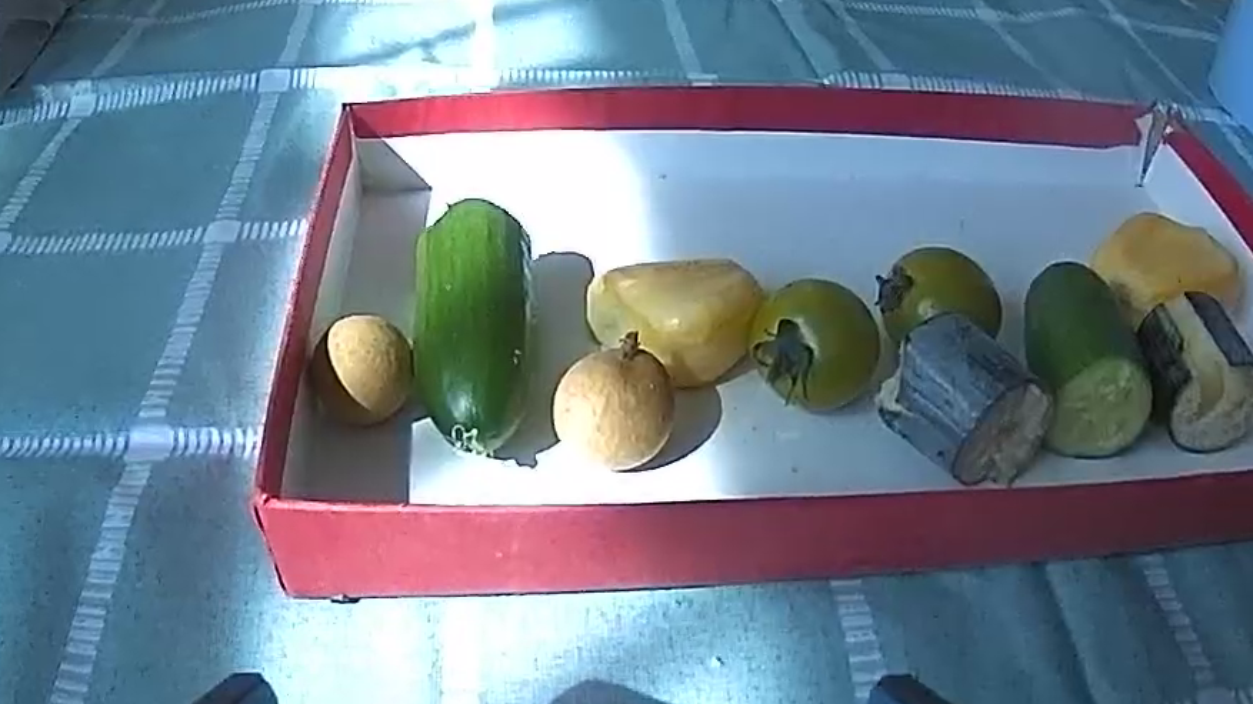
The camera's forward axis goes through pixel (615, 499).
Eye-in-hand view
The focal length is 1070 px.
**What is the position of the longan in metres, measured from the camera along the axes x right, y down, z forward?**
(-0.052, -0.015, 0.262)

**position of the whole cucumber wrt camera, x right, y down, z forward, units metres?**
(-0.024, -0.026, 0.262)

